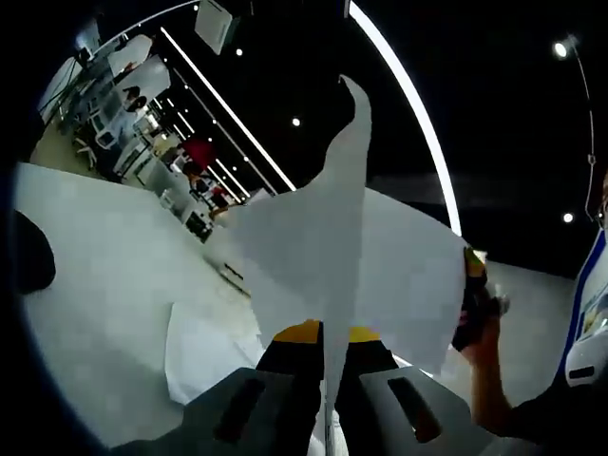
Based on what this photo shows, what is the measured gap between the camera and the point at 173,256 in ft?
1.38

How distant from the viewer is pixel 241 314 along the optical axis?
491mm

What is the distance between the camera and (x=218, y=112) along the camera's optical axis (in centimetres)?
403.7

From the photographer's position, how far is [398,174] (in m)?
2.59

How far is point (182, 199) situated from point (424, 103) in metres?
1.89

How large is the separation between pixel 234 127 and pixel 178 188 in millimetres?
4393

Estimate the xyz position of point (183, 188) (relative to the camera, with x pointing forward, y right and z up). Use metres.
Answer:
(0.888, -0.756, 0.217)

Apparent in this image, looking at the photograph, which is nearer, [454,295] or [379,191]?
[454,295]

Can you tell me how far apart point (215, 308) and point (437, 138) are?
6.322ft

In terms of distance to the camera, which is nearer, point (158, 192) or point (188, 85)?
point (158, 192)

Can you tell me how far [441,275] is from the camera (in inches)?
8.73

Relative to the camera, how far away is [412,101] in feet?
4.30

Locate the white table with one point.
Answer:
(104, 285)

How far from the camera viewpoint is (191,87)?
353.1cm

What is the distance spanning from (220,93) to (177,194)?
13.037ft

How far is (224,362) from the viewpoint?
216 millimetres

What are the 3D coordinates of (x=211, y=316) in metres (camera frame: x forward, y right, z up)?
(0.326, -0.221, -0.176)

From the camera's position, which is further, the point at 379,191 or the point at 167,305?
the point at 379,191
